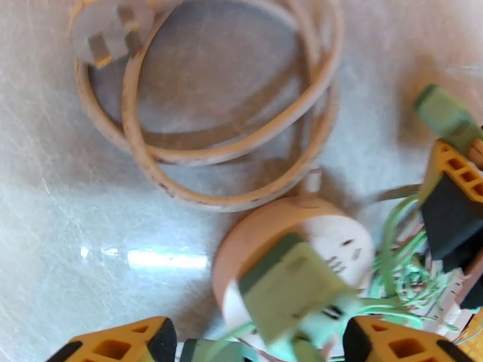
1. From the camera's view, does putting your hand on the left side of the three-pin plug at pixel (x=110, y=28) and pushing move the three-pin plug at pixel (x=110, y=28) toward the round white outlet puck at pixel (x=339, y=242)?
Yes
2. To centre the three-pin plug at pixel (x=110, y=28) in the photo, should the three-pin plug at pixel (x=110, y=28) be slid left or right, as seen from the camera?
Right
3. Suppose scene points in front of the lens get negative z values. Which object's z is the minimum of the two, the three-pin plug at pixel (x=110, y=28) or the round white outlet puck at pixel (x=339, y=242)?
The round white outlet puck
4. Would shifting the gripper to the right, as the camera sees it, shrink its sideways misalignment with the round white outlet puck at pixel (x=339, y=242)?
Yes
